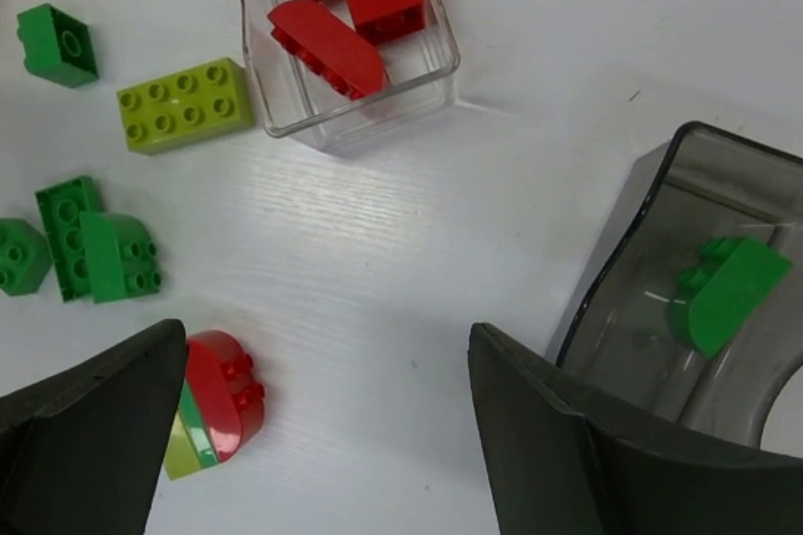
1. Reading this image like a line of English text, which would you reach first, the green lego @ (194,105) or the green brick @ (12,257)?
the green brick
2. If someone wants to set a spoon beside the green lego @ (194,105) on the side opposite the gripper, which side, left or right, in the camera's view should they use?
left
3. Suppose a camera move to centre the green brick @ (12,257) is too large. Which side of centre will the green brick @ (12,257) end up on, left or right?
right
